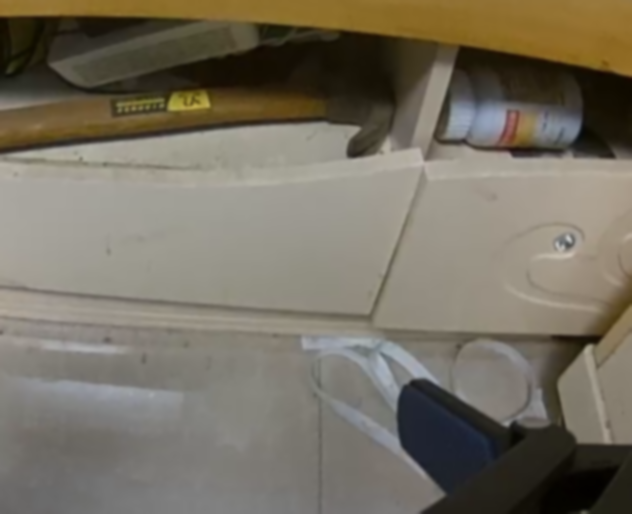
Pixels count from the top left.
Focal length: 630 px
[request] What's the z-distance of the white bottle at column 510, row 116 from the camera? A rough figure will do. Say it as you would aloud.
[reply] Three hundred ninety-six millimetres.
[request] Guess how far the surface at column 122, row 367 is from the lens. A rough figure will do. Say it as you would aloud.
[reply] Four hundred eighty-eight millimetres.
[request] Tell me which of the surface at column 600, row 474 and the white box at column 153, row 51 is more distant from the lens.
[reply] The white box at column 153, row 51.
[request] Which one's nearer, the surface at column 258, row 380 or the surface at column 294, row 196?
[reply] The surface at column 294, row 196.
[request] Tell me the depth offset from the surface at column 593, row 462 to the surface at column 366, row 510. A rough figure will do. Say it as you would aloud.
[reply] Three hundred fifty-seven millimetres.
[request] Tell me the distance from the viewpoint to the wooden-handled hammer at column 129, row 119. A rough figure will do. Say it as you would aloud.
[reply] Three hundred seventy millimetres.
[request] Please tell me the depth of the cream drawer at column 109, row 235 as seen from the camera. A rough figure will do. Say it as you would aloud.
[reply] Three hundred ninety-six millimetres.
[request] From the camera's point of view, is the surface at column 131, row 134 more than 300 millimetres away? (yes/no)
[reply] Yes.
